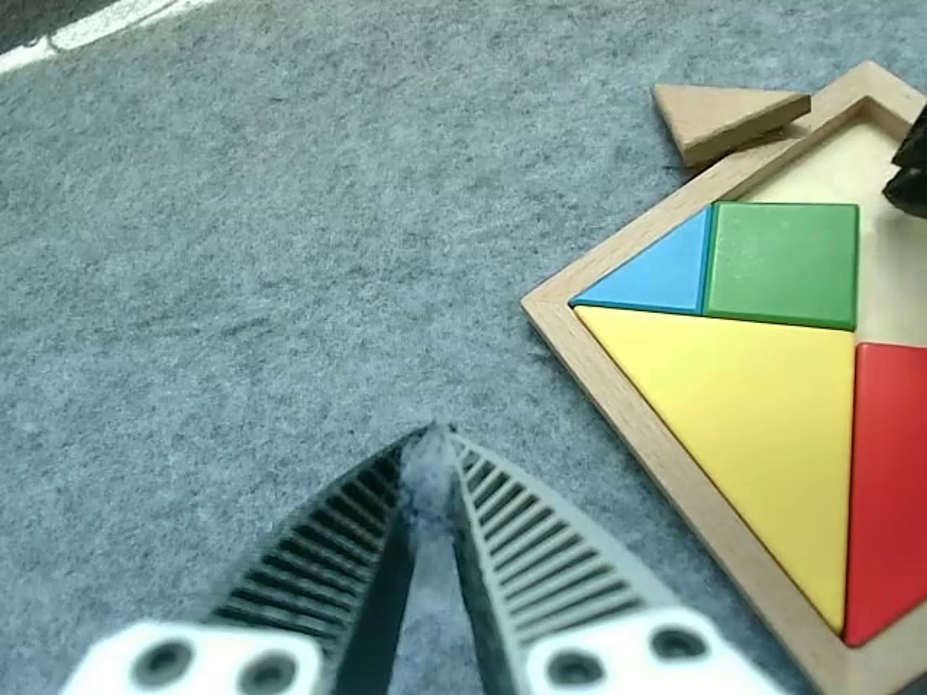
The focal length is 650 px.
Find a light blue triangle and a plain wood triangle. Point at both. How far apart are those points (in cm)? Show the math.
Light blue triangle: at (664, 278), depth ~ 17.8 cm
Plain wood triangle: at (710, 119), depth ~ 18.8 cm
Offset in the image plane ~ 4.9 cm
Depth offset = 18.8 - 17.8 = 1.0 cm
Total distance = sqrt(offset in the image plane**2 + depth offset**2) = sqrt(4.9**2 + 1.0**2) = 5.0 cm
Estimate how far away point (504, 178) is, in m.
0.21
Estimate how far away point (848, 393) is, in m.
0.15
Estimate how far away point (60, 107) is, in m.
0.30
